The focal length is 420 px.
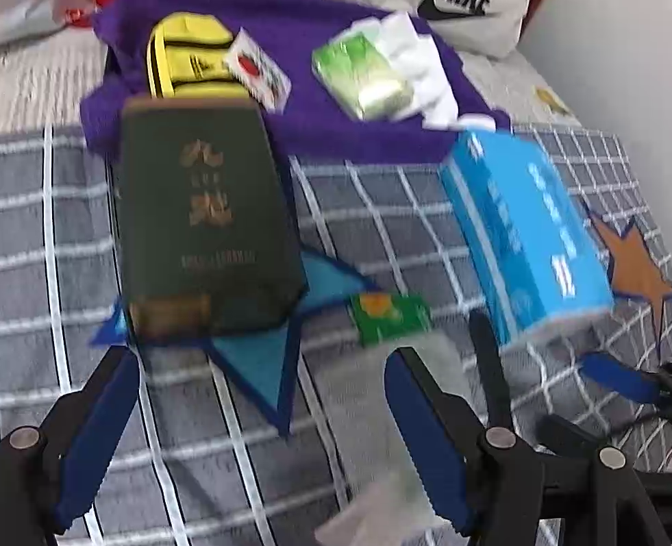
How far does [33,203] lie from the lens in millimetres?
197

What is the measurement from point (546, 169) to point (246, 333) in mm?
256

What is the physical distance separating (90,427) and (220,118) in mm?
175

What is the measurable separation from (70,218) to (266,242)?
0.12m

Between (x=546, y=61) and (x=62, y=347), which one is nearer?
(x=62, y=347)

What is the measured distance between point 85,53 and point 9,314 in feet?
0.80

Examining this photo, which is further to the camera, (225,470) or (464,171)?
(464,171)

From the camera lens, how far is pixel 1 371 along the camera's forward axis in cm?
15.9

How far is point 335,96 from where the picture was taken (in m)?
0.31

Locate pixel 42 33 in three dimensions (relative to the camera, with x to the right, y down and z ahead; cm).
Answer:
(-26.0, -22.0, 26.9)

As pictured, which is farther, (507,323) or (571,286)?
(507,323)

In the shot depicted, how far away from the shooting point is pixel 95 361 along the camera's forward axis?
0.18 m

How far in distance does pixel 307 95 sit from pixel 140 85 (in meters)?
0.14

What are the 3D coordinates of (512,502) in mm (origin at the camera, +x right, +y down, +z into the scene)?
(33, 40, 62)

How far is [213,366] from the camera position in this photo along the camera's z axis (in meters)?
0.21

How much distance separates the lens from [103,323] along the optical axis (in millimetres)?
192

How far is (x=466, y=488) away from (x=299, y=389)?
0.499 feet

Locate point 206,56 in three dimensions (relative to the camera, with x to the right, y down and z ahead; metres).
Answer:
(-0.091, -0.160, 0.270)

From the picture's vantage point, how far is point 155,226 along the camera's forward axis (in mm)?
164

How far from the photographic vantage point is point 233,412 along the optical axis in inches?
7.76

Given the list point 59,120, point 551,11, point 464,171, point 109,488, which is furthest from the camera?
point 551,11

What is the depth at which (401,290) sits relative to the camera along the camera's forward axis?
0.27 metres

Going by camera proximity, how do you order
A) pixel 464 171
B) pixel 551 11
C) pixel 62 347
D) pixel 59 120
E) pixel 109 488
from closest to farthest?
pixel 109 488 < pixel 62 347 < pixel 59 120 < pixel 464 171 < pixel 551 11
